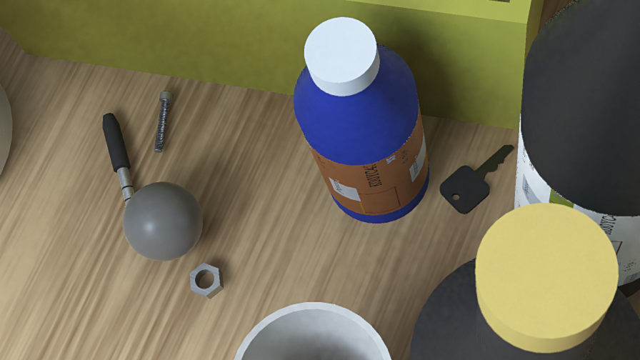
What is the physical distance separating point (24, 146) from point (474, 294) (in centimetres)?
37.7

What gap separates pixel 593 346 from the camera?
0.270 meters

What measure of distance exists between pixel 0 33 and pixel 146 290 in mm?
197

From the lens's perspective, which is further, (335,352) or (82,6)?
(82,6)

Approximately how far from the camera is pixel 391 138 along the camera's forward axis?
44.3cm

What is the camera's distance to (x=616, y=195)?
0.349 m

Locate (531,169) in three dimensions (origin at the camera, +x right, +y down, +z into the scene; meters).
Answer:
(0.082, -0.004, 0.386)

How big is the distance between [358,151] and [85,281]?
0.198 m

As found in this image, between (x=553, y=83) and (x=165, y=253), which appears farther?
(x=165, y=253)

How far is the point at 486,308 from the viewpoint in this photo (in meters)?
0.217

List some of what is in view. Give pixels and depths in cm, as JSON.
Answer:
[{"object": "bolt", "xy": [162, 119], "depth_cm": 57.7}, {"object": "nut", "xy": [199, 274], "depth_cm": 54.2}, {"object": "key", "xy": [471, 182], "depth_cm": 53.7}, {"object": "ball", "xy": [163, 222], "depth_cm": 51.7}]

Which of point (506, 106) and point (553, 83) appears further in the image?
point (506, 106)

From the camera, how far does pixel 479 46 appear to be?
1.524 feet

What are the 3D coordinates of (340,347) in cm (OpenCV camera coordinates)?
(0.9, 7.8, 46.7)

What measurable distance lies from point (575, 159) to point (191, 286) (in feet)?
0.851

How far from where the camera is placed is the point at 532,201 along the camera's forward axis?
0.413 metres

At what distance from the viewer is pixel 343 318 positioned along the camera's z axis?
420 millimetres

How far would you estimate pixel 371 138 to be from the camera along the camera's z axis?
17.27 inches
